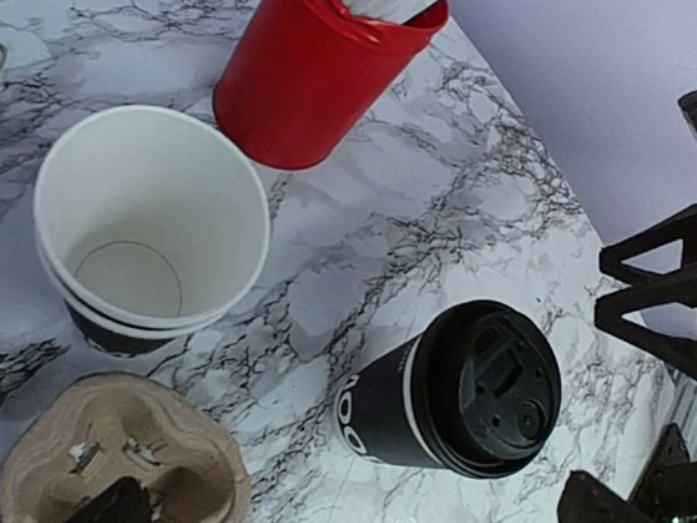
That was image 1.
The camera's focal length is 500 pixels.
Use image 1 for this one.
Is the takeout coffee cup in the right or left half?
Left.
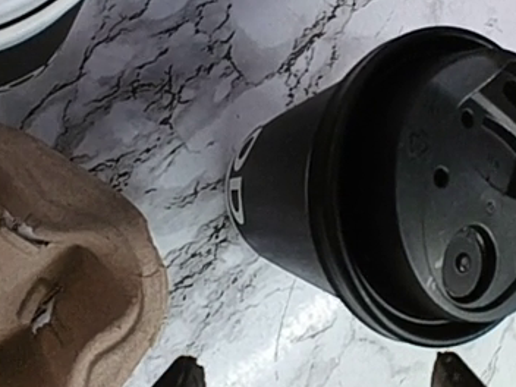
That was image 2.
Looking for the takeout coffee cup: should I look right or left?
Right.
